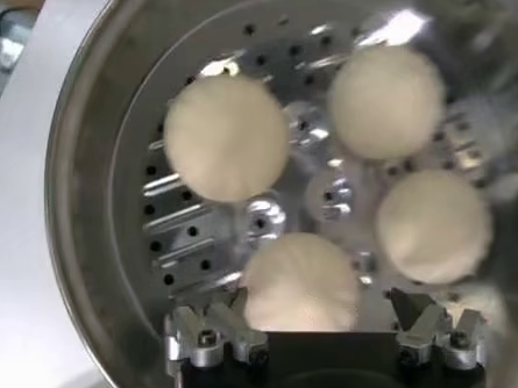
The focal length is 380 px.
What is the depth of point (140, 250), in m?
0.24
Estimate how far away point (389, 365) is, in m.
0.14
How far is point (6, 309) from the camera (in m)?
0.35
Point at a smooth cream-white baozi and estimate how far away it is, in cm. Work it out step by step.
Position in the image: (226, 123)
Edge pixels: (226, 76), (226, 201)
Size in the image = 201 − 76 = 125 px
True size ≈ 7.0 cm
Depth = focal length × true size / size in the image = 380 × 7.0 / 125 = 21.3 cm
